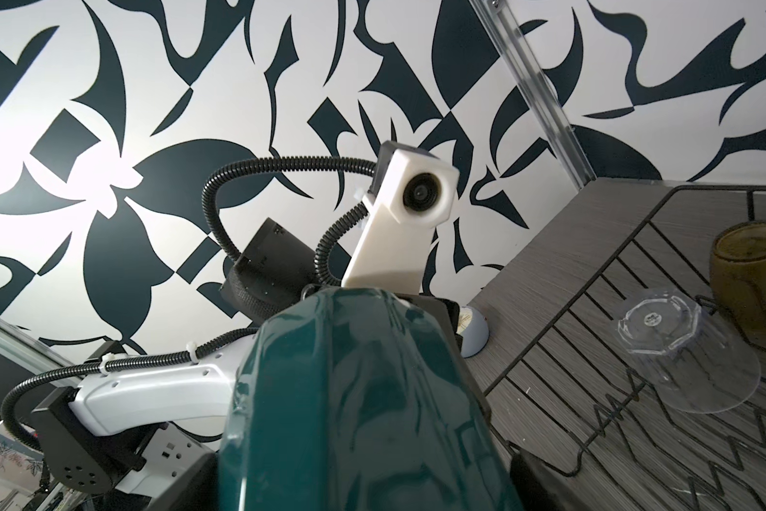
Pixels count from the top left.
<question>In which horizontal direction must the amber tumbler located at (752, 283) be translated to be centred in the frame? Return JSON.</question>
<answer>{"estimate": "left"}</answer>
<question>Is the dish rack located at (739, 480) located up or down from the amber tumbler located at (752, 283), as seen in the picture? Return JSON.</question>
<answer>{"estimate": "down"}</answer>
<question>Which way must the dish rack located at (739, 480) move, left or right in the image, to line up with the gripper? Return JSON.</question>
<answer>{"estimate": "left"}</answer>
